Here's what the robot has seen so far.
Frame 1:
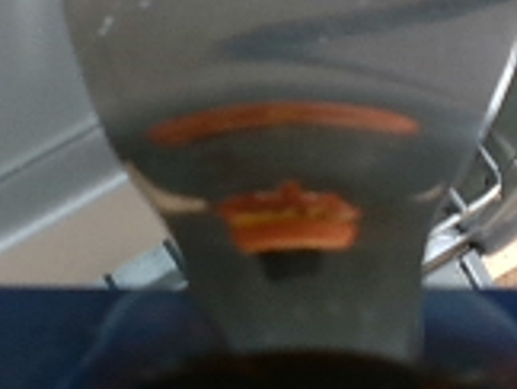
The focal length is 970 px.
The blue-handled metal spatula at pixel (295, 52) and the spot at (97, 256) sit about seven centimetres from each other.
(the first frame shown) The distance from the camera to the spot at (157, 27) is nine centimetres.
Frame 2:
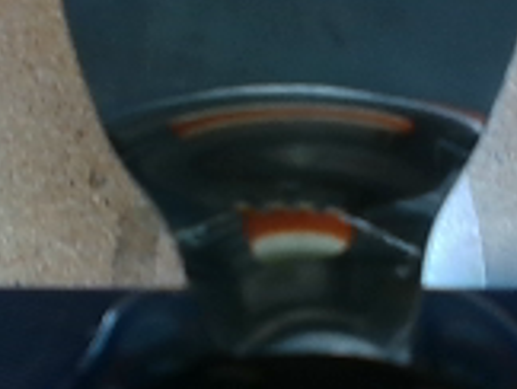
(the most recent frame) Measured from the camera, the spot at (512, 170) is twenty-six centimetres away.
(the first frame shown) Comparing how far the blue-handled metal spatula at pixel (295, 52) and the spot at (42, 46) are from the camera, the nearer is the blue-handled metal spatula at pixel (295, 52).
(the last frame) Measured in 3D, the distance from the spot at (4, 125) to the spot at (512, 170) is thirteen centimetres.
